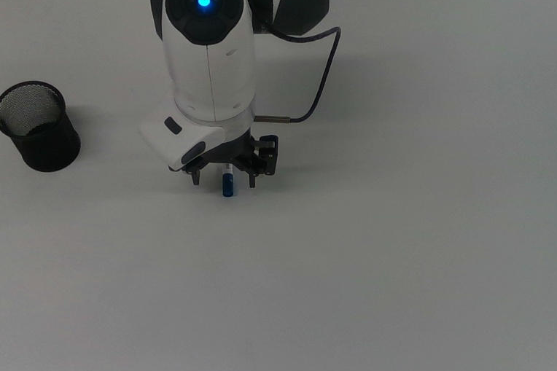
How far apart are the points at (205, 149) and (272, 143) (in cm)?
12.5
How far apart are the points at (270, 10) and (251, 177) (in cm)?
26.2
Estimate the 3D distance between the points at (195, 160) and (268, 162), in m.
0.094
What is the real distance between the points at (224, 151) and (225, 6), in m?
0.206
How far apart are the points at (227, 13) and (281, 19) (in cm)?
10.3
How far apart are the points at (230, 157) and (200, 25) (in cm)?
21.9
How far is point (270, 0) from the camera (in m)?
0.634
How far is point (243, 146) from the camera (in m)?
0.754
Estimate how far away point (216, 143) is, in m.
0.693
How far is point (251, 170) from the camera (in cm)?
82.9
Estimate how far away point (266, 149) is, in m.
0.791
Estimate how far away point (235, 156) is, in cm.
75.5
